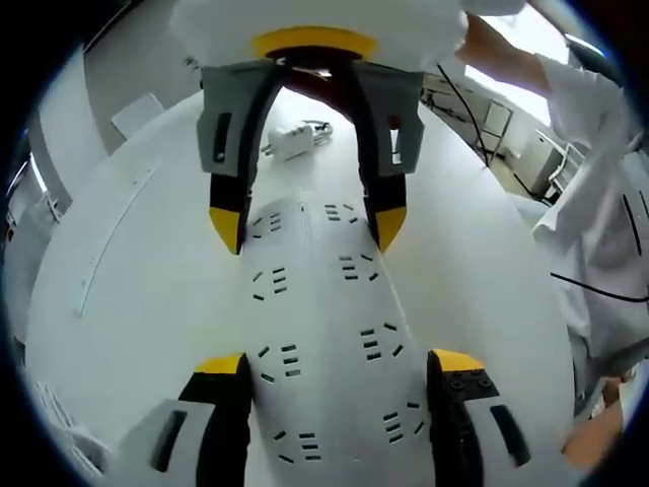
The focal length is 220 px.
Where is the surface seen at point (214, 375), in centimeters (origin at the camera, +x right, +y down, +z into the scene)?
(-5.2, 5.2, 7.2)

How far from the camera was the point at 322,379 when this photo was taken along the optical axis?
0.086 meters

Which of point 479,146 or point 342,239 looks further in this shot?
point 479,146

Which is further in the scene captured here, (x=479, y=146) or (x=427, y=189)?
(x=479, y=146)

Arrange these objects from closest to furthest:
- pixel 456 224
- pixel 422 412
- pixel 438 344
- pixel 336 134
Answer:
pixel 422 412 → pixel 438 344 → pixel 456 224 → pixel 336 134

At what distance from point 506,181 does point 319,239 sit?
246.7 centimetres

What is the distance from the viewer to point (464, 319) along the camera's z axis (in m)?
0.134

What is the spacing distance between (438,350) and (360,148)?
0.376 ft

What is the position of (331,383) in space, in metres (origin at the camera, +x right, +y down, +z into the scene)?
(-0.002, 0.057, 0.085)

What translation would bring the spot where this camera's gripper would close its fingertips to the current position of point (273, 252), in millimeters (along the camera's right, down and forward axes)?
(-36, -53, 8)

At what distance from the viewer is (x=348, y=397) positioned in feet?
0.263

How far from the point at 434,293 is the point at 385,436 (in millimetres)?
108

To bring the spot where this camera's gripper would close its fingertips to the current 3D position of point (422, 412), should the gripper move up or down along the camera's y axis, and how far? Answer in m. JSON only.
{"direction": "down", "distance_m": 0.023}

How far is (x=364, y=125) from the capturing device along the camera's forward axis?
9.0 centimetres

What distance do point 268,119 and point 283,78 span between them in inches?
13.39

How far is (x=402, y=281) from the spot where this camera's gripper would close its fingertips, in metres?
0.067

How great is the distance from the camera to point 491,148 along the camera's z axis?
5.953 ft

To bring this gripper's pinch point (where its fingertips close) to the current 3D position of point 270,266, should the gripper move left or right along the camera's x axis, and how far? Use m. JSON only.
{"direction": "left", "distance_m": 0.037}

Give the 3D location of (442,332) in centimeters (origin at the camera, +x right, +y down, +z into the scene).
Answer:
(7.6, 5.3, 13.0)

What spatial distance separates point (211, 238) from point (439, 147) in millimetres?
346

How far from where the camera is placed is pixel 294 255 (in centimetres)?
12.7

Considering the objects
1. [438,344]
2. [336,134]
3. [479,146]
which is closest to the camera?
[438,344]

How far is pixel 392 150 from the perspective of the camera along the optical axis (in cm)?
10.0

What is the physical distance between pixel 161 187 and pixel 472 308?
1.298 feet

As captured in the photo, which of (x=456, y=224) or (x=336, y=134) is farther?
(x=336, y=134)

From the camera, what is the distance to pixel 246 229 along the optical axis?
149 mm

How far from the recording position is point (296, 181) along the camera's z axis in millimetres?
216
